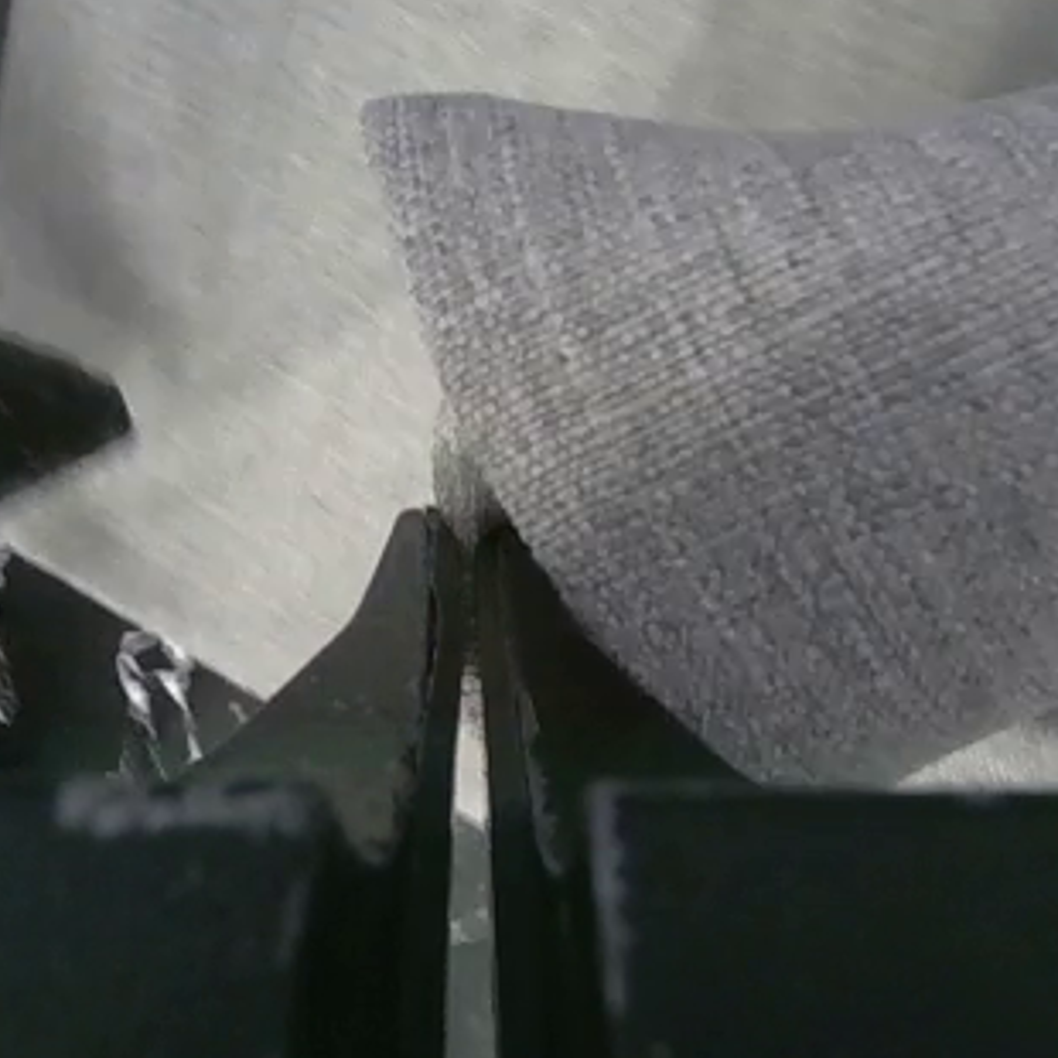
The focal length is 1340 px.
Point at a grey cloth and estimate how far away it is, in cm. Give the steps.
Location: (889, 435)
Endpoints: (970, 110), (1022, 715)
Apparent span = sqrt((1022 - 970)**2 + (715 - 110)**2) = 607 px
Real span ~ 6.4 cm
Distance = focal length * real span / apparent span = 1340 * 6.4 / 607 = 14.1 cm
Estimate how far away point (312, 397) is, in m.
0.265
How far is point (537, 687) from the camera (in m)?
0.094
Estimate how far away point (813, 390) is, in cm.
13.1
